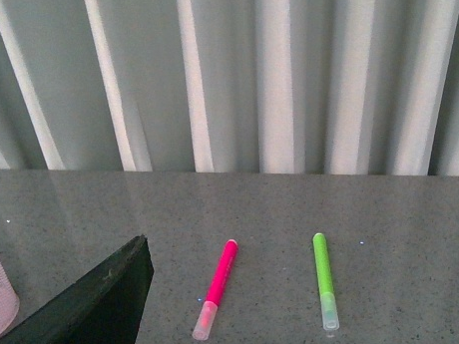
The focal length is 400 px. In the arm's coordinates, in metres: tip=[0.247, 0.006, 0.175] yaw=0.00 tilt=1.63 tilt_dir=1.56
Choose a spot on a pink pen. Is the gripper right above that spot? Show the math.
Pink pen: at (216, 292)
Where the gripper would land: below the picture
Offset right in the picture ≈ -0.077 m
Offset up in the picture ≈ 0.235 m
Picture right, in the arm's axes = (cos(yaw), sin(yaw)) = (cos(0.00), sin(0.00)) = (1.000, 0.000)
Picture up, in the arm's axes = (-sin(yaw), cos(yaw)) = (0.000, 1.000)
Move = offset right × picture right + offset up × picture up = -0.077 × (1.000, 0.000) + 0.235 × (0.000, 1.000) = (-0.077, 0.235) m
Target = tip + move = (0.247, 0.006) + (-0.077, 0.235) = (0.170, 0.241) m
Distance to move = √((-0.077)² + 0.235²) = 0.247 m
Lined up (within 0.02 m)? 0.247 ≥ 0.02, so no
